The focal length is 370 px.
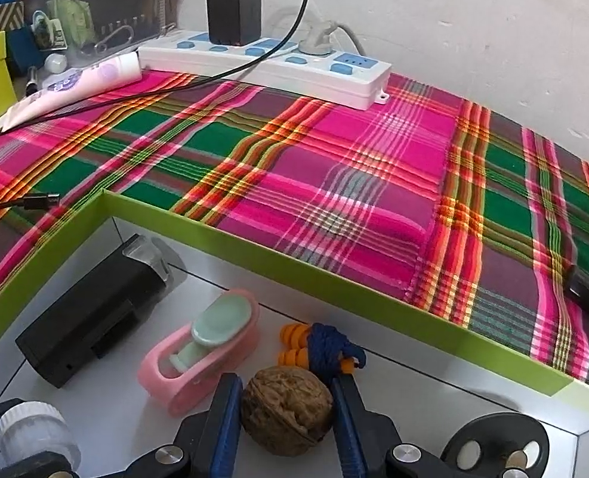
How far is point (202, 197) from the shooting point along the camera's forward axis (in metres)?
0.195

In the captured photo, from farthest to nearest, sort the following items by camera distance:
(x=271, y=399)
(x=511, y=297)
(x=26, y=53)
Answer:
(x=26, y=53)
(x=511, y=297)
(x=271, y=399)

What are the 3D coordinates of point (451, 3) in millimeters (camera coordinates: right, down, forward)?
(176, -274, 326)

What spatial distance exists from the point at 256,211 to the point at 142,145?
0.358 feet

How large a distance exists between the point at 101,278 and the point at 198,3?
512 mm

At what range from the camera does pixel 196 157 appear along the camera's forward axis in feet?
0.729

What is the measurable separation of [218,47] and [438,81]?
0.839 feet

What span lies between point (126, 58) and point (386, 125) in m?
0.246

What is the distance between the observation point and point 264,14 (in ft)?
1.418

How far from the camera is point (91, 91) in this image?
29.1cm

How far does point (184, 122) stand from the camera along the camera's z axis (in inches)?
10.12

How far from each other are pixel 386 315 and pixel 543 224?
0.554ft

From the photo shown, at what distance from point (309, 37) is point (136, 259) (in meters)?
0.270

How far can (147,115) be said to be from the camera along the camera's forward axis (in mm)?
266

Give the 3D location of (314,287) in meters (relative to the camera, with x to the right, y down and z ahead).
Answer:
(0.007, 0.016, 0.124)

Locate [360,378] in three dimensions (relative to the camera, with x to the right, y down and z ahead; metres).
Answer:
(0.025, 0.051, 0.127)

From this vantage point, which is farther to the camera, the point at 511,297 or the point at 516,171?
the point at 516,171

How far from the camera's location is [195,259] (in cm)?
14.5

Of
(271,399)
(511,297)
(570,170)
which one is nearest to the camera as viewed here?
(271,399)

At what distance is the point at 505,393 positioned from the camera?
110 mm

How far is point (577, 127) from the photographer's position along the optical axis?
0.327m

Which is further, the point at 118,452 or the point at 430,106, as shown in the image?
the point at 430,106

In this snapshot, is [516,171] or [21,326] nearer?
[21,326]
